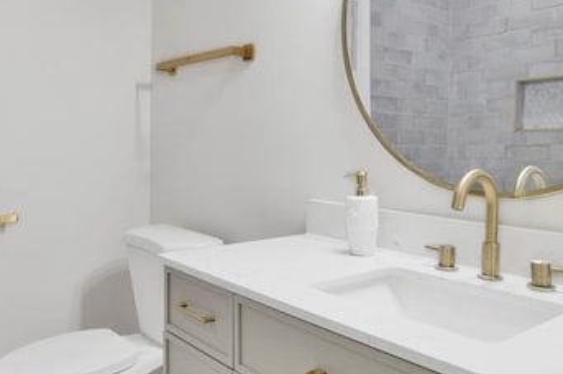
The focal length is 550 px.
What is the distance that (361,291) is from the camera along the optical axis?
1.27 meters

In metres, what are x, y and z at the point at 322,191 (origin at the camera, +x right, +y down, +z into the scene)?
(0.12, 0.01, 1.73)

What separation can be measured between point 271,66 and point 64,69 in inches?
39.4

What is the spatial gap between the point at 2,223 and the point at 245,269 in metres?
1.40

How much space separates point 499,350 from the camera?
0.83 meters

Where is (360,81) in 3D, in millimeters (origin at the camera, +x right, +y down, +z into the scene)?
(225, -310, 1592)

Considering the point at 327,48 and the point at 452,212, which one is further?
the point at 327,48

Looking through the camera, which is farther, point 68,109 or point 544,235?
point 68,109

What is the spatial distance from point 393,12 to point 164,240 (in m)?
1.10

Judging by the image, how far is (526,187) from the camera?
1.26 meters

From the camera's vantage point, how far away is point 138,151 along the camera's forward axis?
255 cm

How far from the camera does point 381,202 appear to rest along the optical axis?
155 cm

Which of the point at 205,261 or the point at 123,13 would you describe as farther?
the point at 123,13

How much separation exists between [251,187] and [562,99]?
3.56 ft

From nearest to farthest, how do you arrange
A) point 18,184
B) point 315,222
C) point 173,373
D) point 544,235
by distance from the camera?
point 544,235 → point 173,373 → point 315,222 → point 18,184

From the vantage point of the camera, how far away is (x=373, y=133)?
1564mm

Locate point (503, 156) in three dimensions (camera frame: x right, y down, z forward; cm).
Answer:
(51, -7, 130)

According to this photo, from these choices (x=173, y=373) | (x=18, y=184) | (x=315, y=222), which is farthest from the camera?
(x=18, y=184)

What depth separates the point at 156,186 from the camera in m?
2.56

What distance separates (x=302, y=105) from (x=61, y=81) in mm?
1160

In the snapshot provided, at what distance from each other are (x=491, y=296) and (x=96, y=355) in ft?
3.98

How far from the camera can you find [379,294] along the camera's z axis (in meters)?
1.30

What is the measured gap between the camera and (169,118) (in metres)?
2.44
